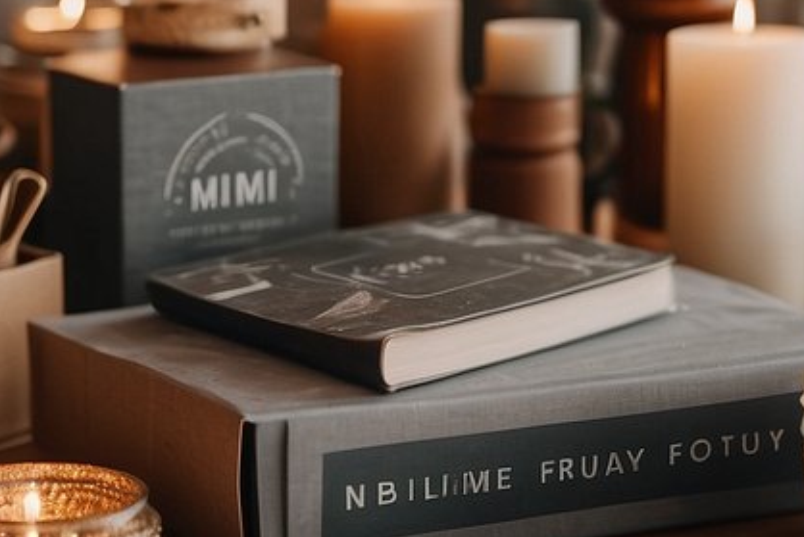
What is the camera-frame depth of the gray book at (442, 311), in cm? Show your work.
Edge pixels: (193, 328), (667, 255)
Physical size across the line of sight ≈ 21.9 cm
Size in pixels = √((667 - 193)² + (328 - 255)²) = 480 px
Focal length ≈ 2080 px
Distance = focal length × physical size / size in pixels = 2080 × 21.9 / 480 = 94.9 cm
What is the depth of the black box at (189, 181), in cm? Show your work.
Edge pixels: (38, 219), (338, 217)
Physical size across the line of sight ≈ 15.8 cm
Size in pixels = √((338 - 38)² + (219 - 217)²) = 300 px
Distance = focal length × physical size / size in pixels = 2080 × 15.8 / 300 = 109.5 cm
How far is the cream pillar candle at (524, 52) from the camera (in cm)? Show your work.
Edge pixels: (482, 57), (580, 57)
Physical size across the line of sight ≈ 5.8 cm
Size in pixels = 580 - 482 = 98 px
Distance = focal length × physical size / size in pixels = 2080 × 5.8 / 98 = 123.1 cm
